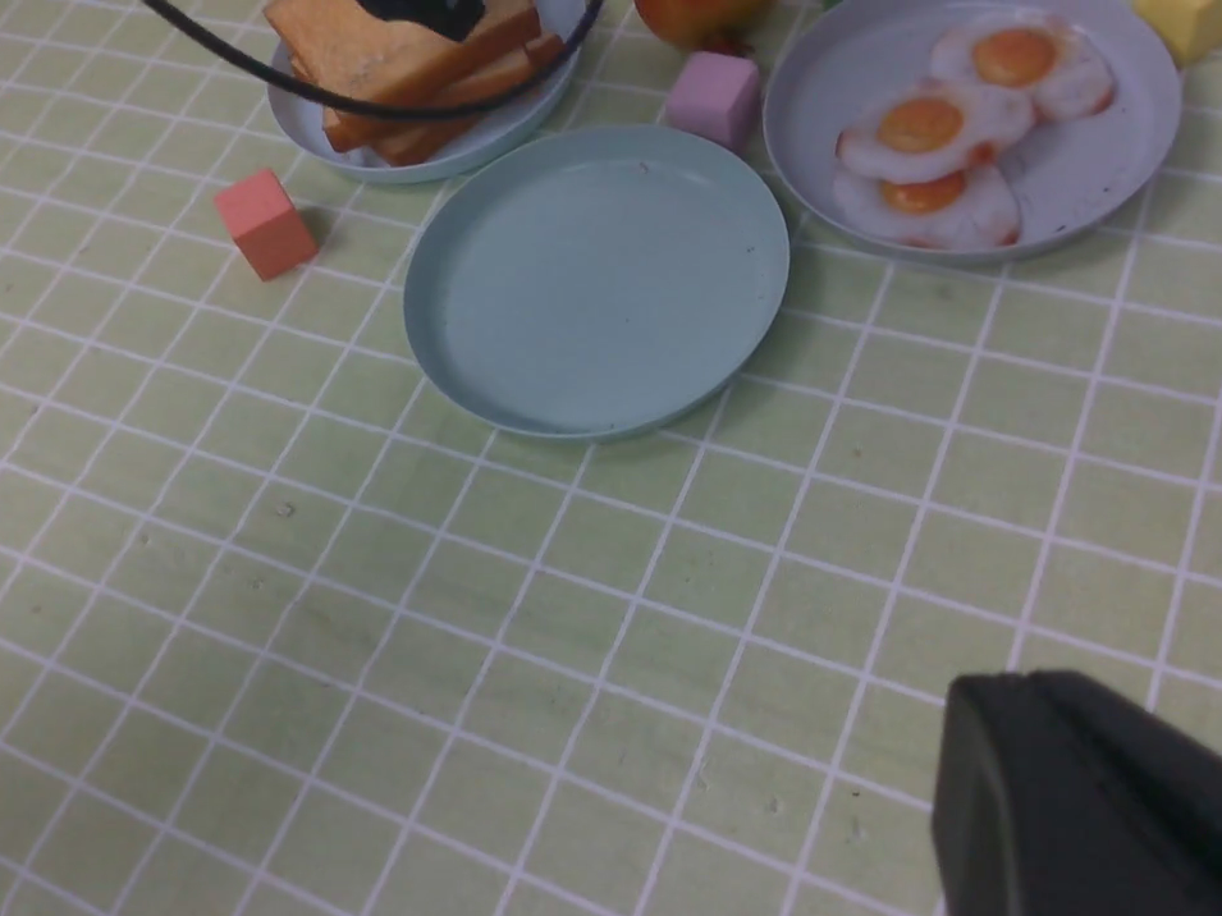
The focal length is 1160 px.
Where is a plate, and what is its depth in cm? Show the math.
Position in the image: (595, 279)
Opposite edges: (406, 282), (786, 282)
Span in the image = 786 - 406 = 380 px
Real span ≈ 18.5 cm
Depth = focal length · real span / span in the image = 1160 · 18.5 / 380 = 56.5 cm
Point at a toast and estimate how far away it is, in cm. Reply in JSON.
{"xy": [385, 62], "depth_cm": 61.3}
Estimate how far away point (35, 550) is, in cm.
56.4
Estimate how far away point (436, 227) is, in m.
0.59
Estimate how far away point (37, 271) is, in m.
0.66
